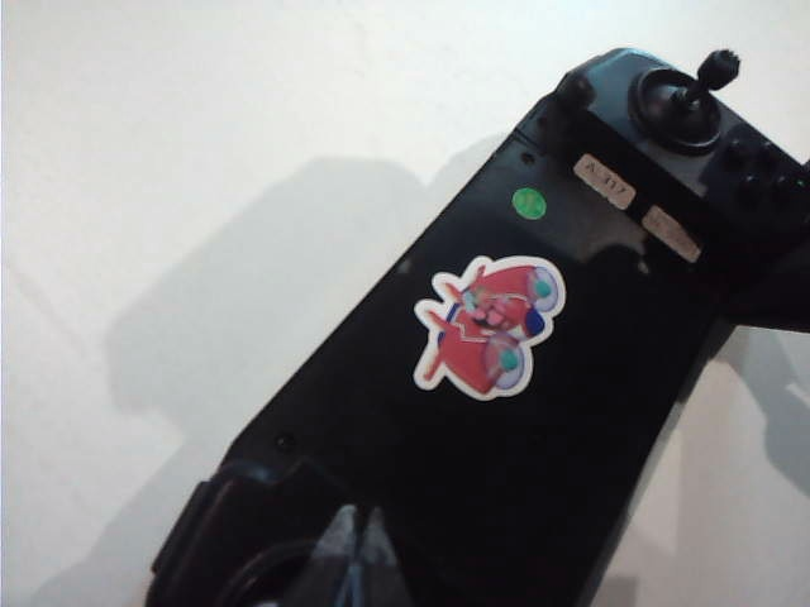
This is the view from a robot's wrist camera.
(1) Do we move right or left to line up with the red cartoon sticker at (496, 310)?
A) right
B) left
Solution: A
(2) Forward gap along the gripper's axis between gripper tips and the red cartoon sticker at (496, 310)?
A) 60 mm
B) 34 mm
C) 108 mm
Solution: A
